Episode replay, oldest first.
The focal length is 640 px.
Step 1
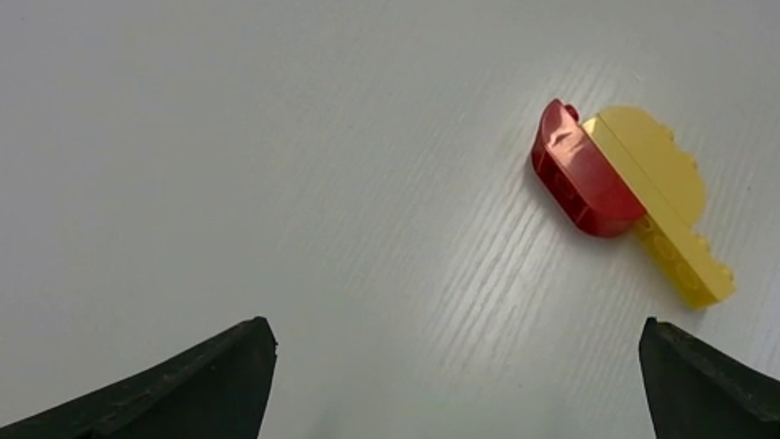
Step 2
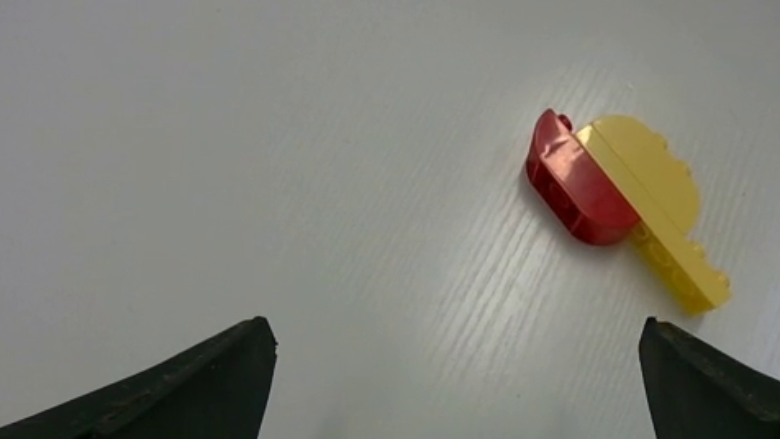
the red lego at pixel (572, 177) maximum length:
62 millimetres
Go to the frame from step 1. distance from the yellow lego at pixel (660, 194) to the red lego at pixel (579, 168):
36 millimetres
